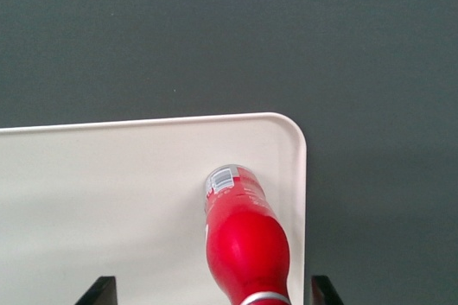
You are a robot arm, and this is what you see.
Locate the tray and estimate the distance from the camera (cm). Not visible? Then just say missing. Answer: (80, 220), 29 cm
